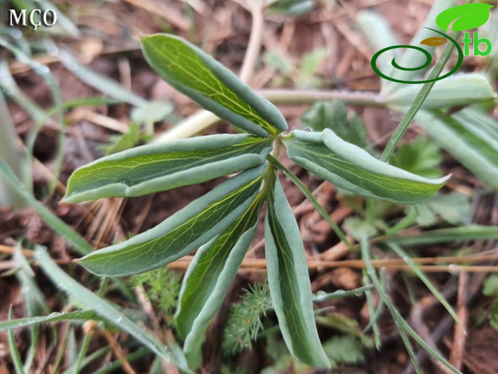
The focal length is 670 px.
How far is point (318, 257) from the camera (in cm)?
21.0
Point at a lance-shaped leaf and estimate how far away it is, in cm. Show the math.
Location: (165, 166)
Opposite edges: (69, 185), (271, 146)
Size in pixels = √((271 − 69)² + (185 − 146)²) = 206 px
Real size ≈ 4.6 cm
Depth = focal length × real size / size in pixels = 670 × 4.6 / 206 = 15.0 cm
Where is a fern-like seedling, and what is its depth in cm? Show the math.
Location: (246, 318)
Opposite edges: (228, 353), (264, 284)
Size in pixels = √((264 − 228)² + (353 − 284)²) = 78 px
Real size ≈ 2.1 cm
Depth = focal length × real size / size in pixels = 670 × 2.1 / 78 = 18.0 cm
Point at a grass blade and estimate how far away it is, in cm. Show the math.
Location: (105, 309)
Opposite edges: (37, 253), (191, 372)
Size in pixels = √((191 − 37)² + (372 − 253)²) = 195 px
Real size ≈ 5.1 cm
Depth = focal length × real size / size in pixels = 670 × 5.1 / 195 = 17.5 cm
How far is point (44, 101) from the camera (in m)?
0.261
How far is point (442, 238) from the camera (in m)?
0.211
